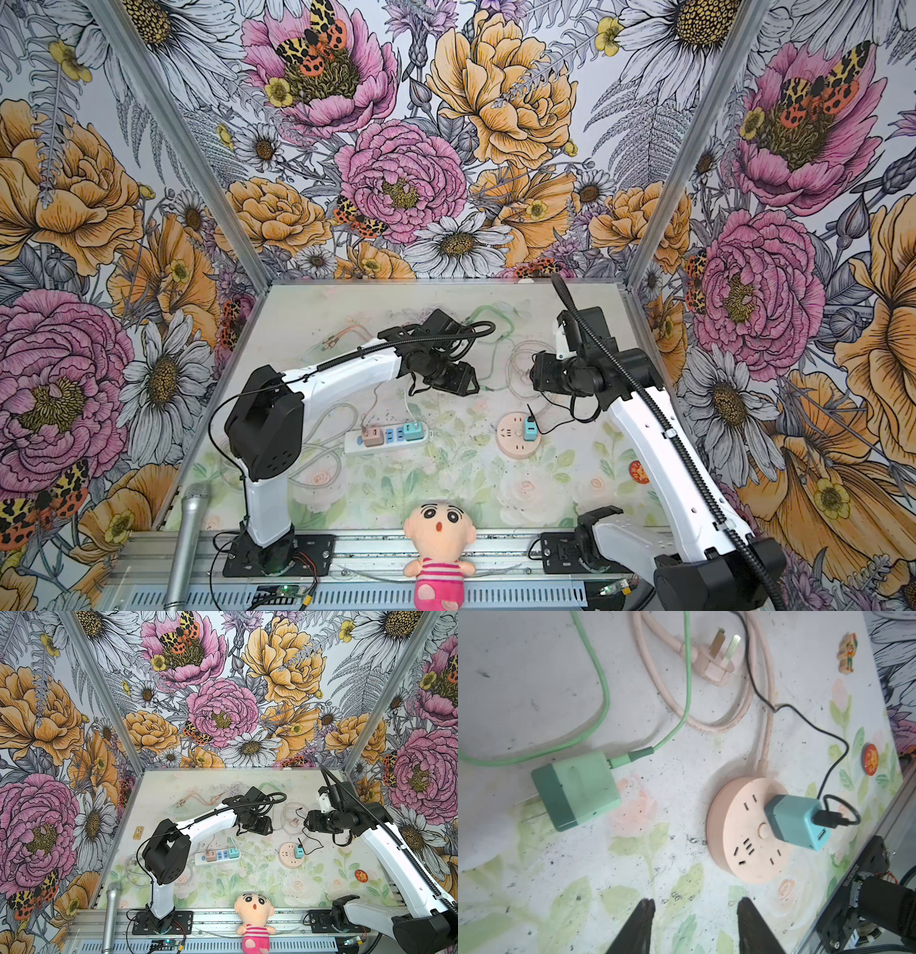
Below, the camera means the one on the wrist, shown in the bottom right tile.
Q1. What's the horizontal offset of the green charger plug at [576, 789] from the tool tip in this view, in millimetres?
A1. 77 mm left

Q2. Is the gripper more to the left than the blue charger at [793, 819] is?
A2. yes

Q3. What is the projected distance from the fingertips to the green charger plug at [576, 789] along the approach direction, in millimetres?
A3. 68 mm

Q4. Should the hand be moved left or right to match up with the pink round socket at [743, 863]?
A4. right

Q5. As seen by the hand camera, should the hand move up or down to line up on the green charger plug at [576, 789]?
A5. up

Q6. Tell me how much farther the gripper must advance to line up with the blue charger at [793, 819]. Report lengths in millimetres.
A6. 96 mm

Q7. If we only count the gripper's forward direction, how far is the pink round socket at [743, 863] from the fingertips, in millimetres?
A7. 94 mm

